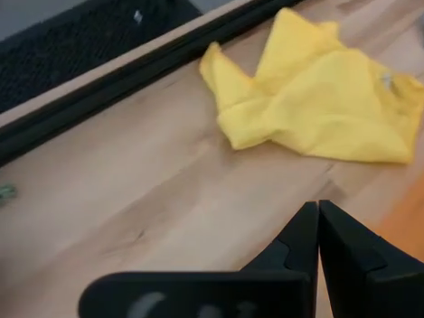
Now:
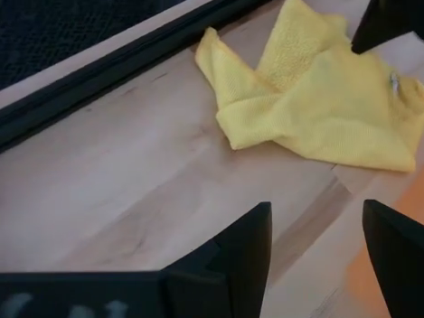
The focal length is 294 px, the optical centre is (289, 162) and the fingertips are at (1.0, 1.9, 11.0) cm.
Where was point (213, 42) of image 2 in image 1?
[215, 53]
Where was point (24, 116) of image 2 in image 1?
[45, 122]
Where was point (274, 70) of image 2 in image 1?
[269, 75]
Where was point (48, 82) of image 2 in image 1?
[66, 92]
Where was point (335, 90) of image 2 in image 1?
[329, 91]
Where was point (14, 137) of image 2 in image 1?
[36, 139]
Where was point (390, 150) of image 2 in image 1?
[385, 144]
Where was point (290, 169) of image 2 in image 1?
[288, 167]
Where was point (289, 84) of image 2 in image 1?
[283, 86]
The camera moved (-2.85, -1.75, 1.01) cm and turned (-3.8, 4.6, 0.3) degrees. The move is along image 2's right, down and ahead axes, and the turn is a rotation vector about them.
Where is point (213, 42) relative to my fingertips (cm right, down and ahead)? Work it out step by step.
Same point in image 1: (215, 53)
Lens distortion: small
Without the rotation = (215, 53) rotated by (3.8, -4.6, -0.3) degrees = (186, 28)
Disparity in x = 186 − 213 = -27 px
Pixels from centre = 186 − 289 = -103 px
Depth = (focal length × move right − pixels from centre × move ahead) ÷ disparity = (294 × (-2.85) − (-103) × 1.01) ÷ (-27) = (-837.9 − (-104.03)) ÷ (-27) = -733.87 ÷ (-27) = 27.2 cm
Right of the camera ≈ -7.1 cm
Down from the camera ≈ -11.3 cm
From the fingertips = (right, down, depth) − fingertips = (-7.1, -11.3, 27.2) − (1.0, 1.9, 11.0) = (-8.1, -13.2, 16.2) cm
Is that point where the fingertips would close? no
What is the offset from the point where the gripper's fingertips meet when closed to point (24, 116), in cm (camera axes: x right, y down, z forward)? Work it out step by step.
Same point in image 1: (45, 122)
Lens distortion: small
Without the rotation = (45, 122) rotated by (3.8, -4.6, -0.3) degrees = (-1, 100)
Disparity in x = -1 − 24 = -25 px
Pixels from centre = -1 − 289 = -290 px
Depth = (focal length × move right − pixels from centre × move ahead) ÷ disparity = (294 × (-2.85) − (-290) × 1.01) ÷ (-25) = (-837.9 − (-292.9)) ÷ (-25) = -545 ÷ (-25) = 21.8 cm
Right of the camera ≈ -19.9 cm
Down from the camera ≈ -3.4 cm
From the fingertips = (right, down, depth) − fingertips = (-19.9, -3.4, 21.8) − (1.0, 1.9, 11.0) = (-20.9, -5.3, 10.8) cm
Is that point where the fingertips would close? no
